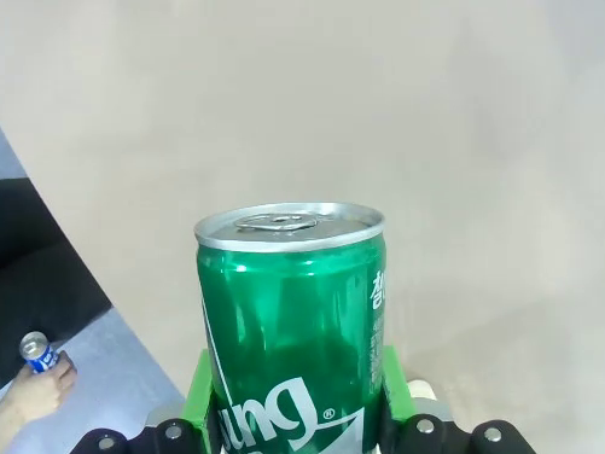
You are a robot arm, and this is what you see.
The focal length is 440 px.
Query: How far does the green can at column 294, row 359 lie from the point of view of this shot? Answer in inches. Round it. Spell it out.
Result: four inches
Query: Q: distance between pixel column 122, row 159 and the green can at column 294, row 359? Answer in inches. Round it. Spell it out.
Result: thirteen inches
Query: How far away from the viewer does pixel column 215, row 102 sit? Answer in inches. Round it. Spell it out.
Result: fourteen inches
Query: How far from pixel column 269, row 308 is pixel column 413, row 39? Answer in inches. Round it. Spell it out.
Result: eleven inches
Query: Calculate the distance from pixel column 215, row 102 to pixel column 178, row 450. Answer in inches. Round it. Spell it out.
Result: twelve inches
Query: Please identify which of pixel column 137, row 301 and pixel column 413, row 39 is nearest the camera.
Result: pixel column 413, row 39
